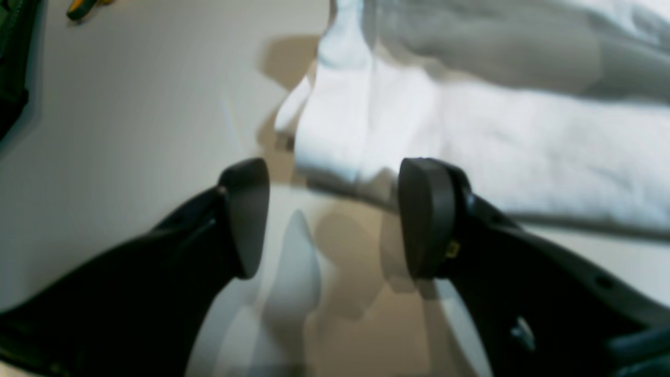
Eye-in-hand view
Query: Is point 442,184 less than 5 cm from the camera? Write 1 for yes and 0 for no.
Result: 0
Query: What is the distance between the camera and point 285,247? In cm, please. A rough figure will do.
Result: 14 cm
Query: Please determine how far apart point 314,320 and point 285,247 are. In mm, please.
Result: 35 mm
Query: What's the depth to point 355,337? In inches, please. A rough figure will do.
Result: 5 in
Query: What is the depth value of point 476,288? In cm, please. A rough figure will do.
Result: 8 cm
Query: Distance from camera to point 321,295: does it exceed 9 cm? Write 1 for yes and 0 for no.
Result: 1
